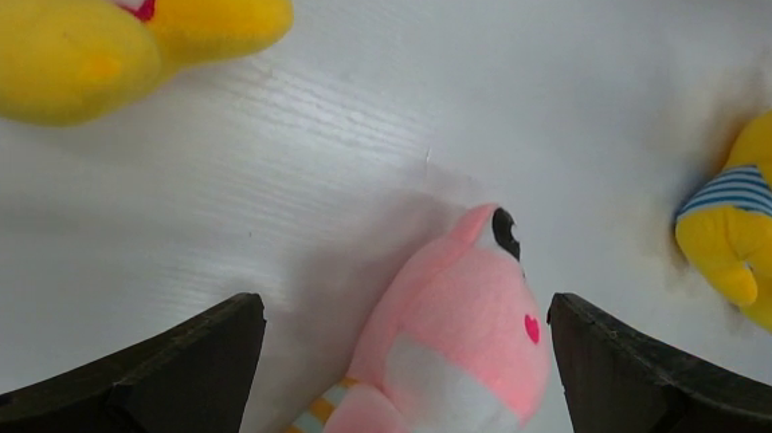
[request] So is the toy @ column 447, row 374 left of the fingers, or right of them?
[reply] right
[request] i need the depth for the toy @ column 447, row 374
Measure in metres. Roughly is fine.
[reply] 0.21
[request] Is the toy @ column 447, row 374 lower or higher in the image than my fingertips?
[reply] lower
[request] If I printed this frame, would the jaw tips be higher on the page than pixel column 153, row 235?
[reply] no
